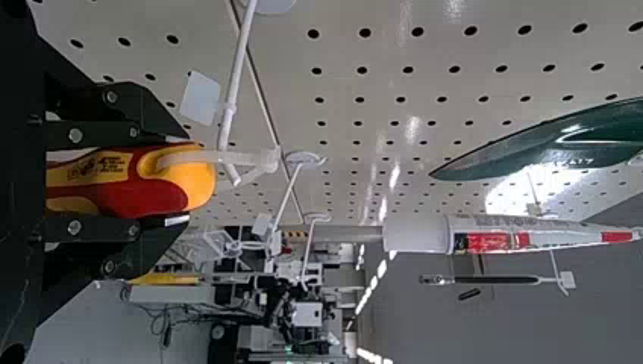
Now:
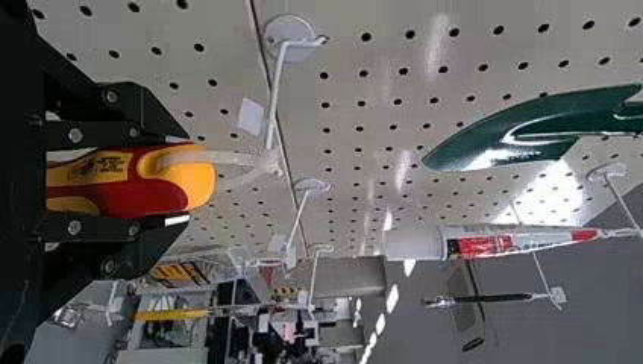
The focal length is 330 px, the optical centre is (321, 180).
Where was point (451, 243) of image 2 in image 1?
[459, 237]
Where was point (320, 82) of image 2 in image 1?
[309, 42]
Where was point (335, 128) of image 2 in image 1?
[330, 98]
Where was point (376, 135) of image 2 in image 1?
[380, 108]
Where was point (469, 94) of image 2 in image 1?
[500, 64]
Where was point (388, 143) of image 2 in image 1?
[394, 117]
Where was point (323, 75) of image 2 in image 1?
[312, 32]
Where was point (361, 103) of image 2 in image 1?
[362, 70]
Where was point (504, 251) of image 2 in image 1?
[519, 248]
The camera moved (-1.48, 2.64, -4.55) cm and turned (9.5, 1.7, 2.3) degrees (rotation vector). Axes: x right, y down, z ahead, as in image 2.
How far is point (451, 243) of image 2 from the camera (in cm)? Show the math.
Match in image 1: (459, 237)
Lens distortion: small
With the camera's turn undone = (459, 237) rotated by (-9.5, -1.7, -2.3) degrees = (457, 289)
Parallax in y = 289 − 243 = 46 px
Pixels from centre = 289 − 180 = 109 px
Depth = (focal length × move down − pixels from centre × move ahead) / parallax = (330 × 2.64 − 109 × (-4.55)) / 46 = (871.2 − (-495.95)) / 46 = 1367.15 / 46 = 29.7 cm
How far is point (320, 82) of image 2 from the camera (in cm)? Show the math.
Match in image 1: (309, 42)
Lens distortion: small
With the camera's turn undone = (309, 42) rotated by (-9.5, -1.7, -2.3) degrees = (296, 103)
Parallax in x = 296 − 320 = -24 px
Pixels from centre = 296 − 321 = -25 px
Depth = (focal length × move right − pixels from centre × move ahead) / parallax = (330 × (-1.48) − (-25) × (-4.55)) / (-24) = (-488.4 − 113.75) / (-24) = -602.15 / (-24) = 25.1 cm
